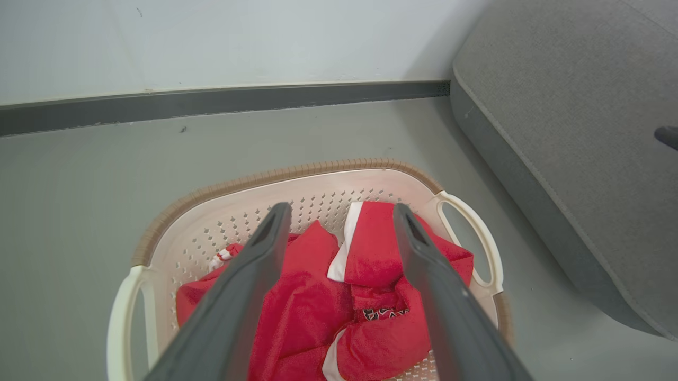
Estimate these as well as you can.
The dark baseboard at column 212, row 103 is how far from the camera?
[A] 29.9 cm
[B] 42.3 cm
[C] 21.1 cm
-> B
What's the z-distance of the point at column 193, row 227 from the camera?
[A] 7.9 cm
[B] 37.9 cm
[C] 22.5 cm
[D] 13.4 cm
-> C
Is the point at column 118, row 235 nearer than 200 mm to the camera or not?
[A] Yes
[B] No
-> B
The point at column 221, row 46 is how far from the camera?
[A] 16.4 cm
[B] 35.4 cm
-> B
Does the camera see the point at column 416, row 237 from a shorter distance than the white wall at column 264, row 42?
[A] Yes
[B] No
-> A
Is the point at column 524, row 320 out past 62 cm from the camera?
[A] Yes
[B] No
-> B
